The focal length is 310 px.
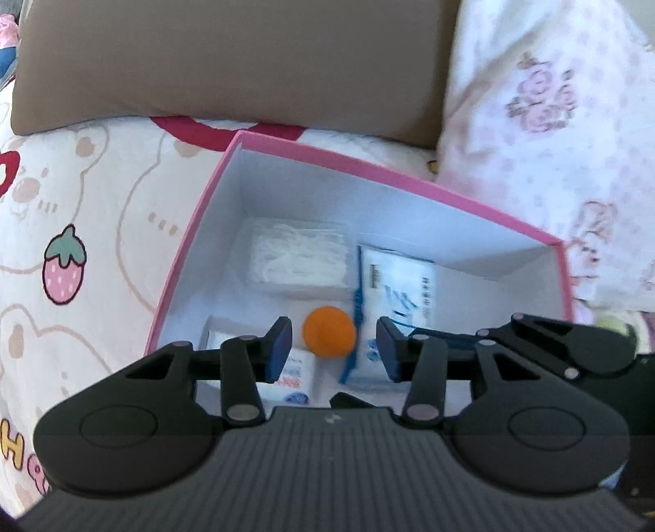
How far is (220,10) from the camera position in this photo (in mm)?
202

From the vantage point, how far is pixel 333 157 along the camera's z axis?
19.6 centimetres

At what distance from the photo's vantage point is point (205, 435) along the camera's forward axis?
0.050 m

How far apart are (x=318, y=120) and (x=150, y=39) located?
209 millimetres

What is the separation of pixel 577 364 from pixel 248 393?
0.144 metres

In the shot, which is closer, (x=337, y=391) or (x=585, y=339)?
(x=585, y=339)

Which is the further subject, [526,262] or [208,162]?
[208,162]

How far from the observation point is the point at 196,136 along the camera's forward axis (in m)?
0.296

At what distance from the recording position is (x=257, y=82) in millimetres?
264

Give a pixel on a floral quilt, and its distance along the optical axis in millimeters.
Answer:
(552,122), 207 millimeters

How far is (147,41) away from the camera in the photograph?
211mm

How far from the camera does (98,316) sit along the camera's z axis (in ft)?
0.678

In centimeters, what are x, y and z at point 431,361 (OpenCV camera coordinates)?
(3.0, 3.2, 8.3)

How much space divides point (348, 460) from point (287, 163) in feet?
0.625

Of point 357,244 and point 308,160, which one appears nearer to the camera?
point 308,160

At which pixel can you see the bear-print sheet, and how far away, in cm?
[82, 204], 23.9 cm

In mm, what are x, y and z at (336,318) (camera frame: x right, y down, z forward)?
(4, 49, 224)

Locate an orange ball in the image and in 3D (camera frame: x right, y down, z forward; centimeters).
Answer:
(328, 332), at (-0.1, 5.9, 21.9)

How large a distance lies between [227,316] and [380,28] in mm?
282

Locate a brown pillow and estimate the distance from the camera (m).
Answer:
(229, 57), 0.239 m

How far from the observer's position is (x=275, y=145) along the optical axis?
0.631ft

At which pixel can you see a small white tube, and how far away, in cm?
(293,375), 21.1 cm
